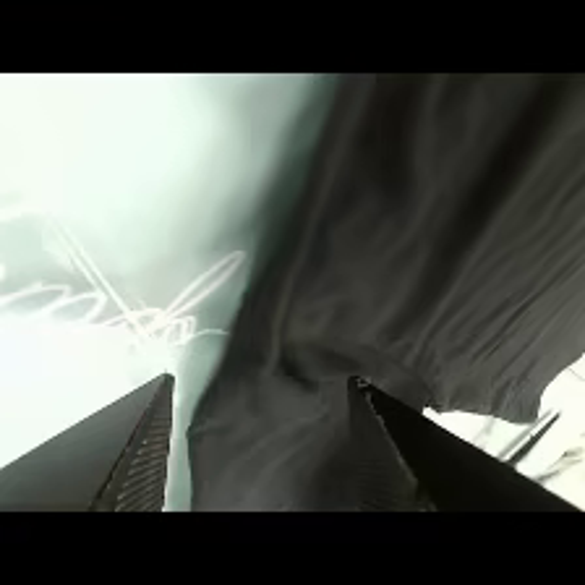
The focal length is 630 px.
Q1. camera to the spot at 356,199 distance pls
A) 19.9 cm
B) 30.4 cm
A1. A)

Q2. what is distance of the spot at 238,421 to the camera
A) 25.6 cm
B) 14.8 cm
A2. A)

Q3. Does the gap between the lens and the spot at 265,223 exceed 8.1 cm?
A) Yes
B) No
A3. A)

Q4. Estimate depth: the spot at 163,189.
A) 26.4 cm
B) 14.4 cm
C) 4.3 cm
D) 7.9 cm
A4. B)

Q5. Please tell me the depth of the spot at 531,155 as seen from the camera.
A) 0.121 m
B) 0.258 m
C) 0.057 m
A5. B)

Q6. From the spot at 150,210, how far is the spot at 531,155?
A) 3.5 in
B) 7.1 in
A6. B)

